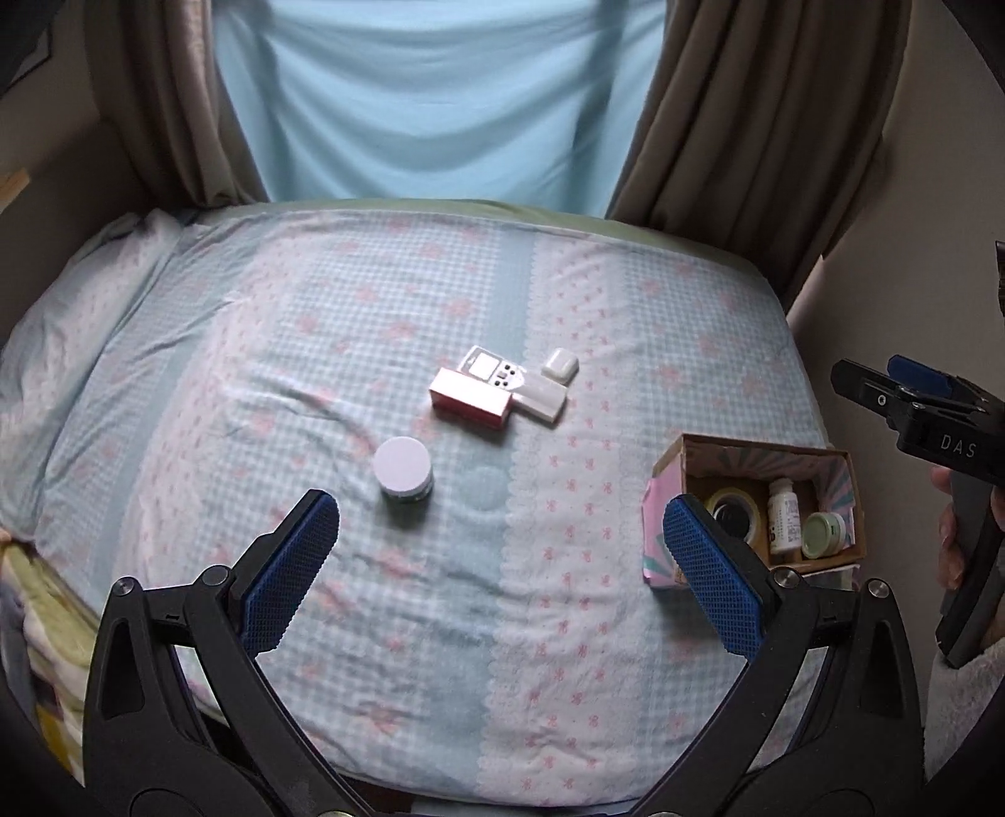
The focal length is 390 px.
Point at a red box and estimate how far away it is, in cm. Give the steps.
Pixel: (470, 398)
Edges: (431, 384), (509, 412)
Size in the image = sqrt((509 - 431)**2 + (412 - 384)**2) = 83 px
Actual size ~ 11.0 cm
Depth = focal length * actual size / size in the image = 390 * 11.0 / 83 = 51.7 cm
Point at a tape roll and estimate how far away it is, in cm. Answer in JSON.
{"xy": [735, 511], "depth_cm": 40.6}
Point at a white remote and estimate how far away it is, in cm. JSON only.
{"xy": [517, 383], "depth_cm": 53.7}
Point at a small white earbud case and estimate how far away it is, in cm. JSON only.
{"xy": [561, 364], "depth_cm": 55.9}
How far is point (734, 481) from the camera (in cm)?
46.3
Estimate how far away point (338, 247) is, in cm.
70.0
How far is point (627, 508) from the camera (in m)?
0.458
